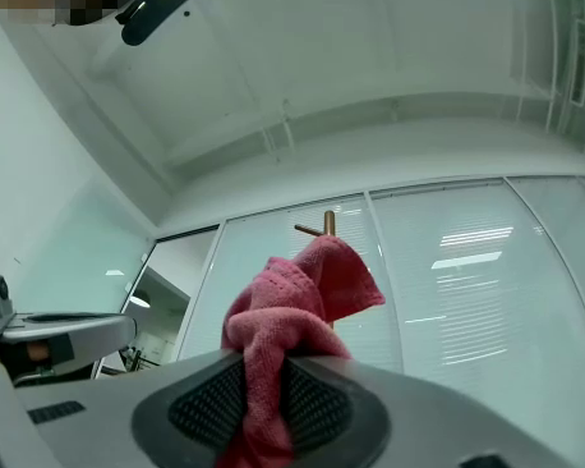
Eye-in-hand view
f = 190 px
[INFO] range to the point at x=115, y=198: 1.22m
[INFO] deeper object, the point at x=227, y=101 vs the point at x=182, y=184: the point at x=182, y=184
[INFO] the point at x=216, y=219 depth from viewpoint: 1.34m
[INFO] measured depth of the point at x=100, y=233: 1.05m
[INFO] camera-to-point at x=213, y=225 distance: 1.33m
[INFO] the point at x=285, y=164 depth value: 1.56m
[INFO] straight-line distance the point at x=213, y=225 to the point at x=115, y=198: 0.94m
